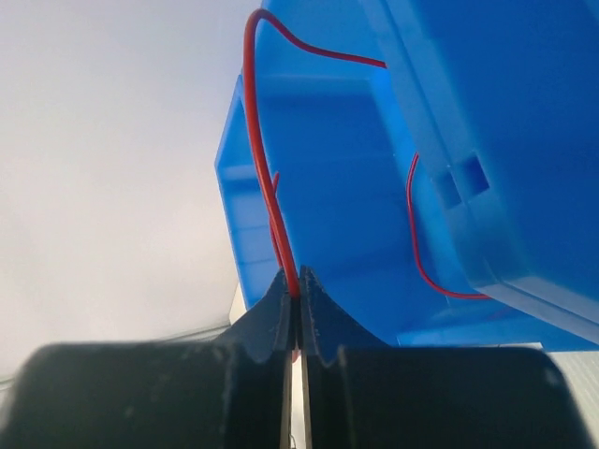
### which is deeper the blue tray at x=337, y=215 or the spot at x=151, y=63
The spot at x=151, y=63

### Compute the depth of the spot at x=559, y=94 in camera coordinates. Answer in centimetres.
12.4 centimetres

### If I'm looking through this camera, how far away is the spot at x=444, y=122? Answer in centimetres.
11.3 centimetres

